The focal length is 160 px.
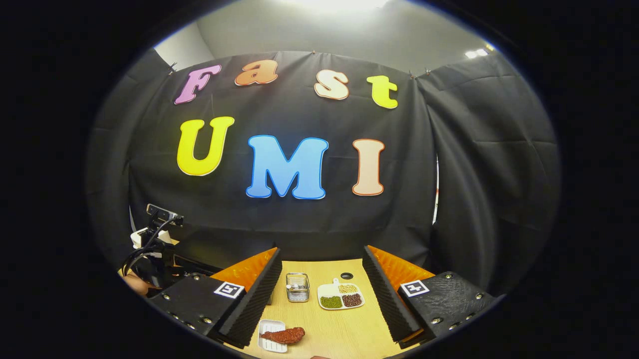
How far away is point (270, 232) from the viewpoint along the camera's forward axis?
64.9 cm

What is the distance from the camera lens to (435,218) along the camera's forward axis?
27.59 inches

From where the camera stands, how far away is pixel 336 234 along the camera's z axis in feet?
2.308

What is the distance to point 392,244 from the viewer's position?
730 millimetres

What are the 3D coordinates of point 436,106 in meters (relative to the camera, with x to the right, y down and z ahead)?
(0.712, -0.541, 0.681)

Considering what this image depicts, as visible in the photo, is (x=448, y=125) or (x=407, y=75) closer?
(x=448, y=125)

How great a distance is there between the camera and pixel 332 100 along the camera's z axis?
689 millimetres

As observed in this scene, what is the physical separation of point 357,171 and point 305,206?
298 millimetres

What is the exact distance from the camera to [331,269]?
1.953ft

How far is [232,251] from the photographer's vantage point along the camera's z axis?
0.604 meters

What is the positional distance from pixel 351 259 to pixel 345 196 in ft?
1.212

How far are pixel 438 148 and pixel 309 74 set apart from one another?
33.01 inches

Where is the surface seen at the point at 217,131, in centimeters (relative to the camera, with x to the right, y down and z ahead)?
(-46.1, -26.4, 57.6)

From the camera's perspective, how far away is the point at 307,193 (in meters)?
0.683

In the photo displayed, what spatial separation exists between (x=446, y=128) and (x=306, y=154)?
31.24 inches
